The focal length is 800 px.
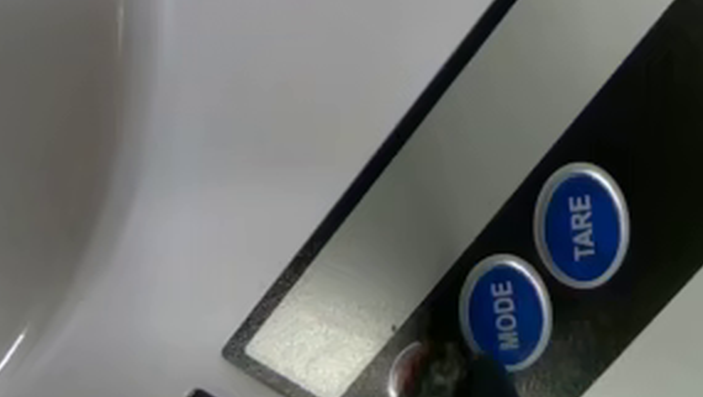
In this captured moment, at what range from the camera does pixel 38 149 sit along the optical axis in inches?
3.41

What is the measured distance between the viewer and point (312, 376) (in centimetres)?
10.3

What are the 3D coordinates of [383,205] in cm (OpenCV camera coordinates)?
(0.4, 0.1, 9.4)

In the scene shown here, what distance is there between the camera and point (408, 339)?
0.10 m

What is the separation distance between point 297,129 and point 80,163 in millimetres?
23

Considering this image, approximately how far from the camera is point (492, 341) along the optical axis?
0.10m

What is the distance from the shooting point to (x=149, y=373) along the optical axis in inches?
4.17

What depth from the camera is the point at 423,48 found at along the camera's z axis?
0.09m

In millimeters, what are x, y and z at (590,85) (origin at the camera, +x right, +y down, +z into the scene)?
(27, -13, 86)

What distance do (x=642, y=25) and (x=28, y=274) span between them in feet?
0.23

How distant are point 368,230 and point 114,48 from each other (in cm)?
3.4

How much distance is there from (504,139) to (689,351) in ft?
0.12

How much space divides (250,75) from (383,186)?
0.064 feet

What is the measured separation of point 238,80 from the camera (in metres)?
0.09

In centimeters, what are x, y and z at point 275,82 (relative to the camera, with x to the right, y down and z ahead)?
(-0.8, -1.3, 9.1)

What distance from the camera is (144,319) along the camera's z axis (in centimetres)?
10.3

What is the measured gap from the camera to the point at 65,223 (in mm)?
91

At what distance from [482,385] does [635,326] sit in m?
0.02
